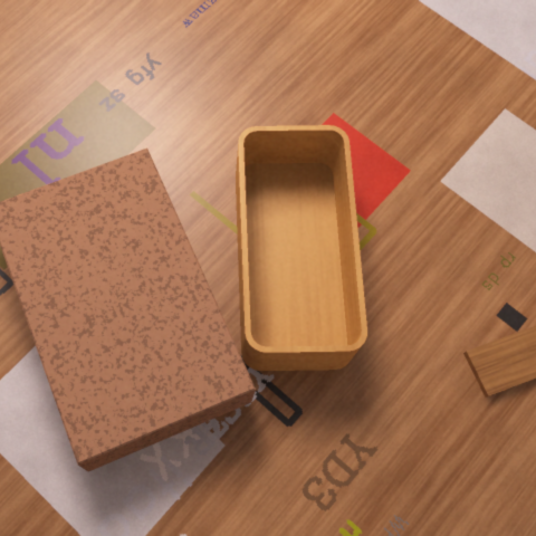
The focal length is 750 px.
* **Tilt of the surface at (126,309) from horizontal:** 0°
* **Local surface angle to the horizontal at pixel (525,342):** 0°
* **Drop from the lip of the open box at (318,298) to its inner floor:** 36 mm
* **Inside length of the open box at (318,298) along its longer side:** 115 mm
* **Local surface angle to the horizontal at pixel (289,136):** 90°
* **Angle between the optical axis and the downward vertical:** 21°
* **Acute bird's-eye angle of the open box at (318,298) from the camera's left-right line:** 87°
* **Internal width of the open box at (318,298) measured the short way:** 52 mm
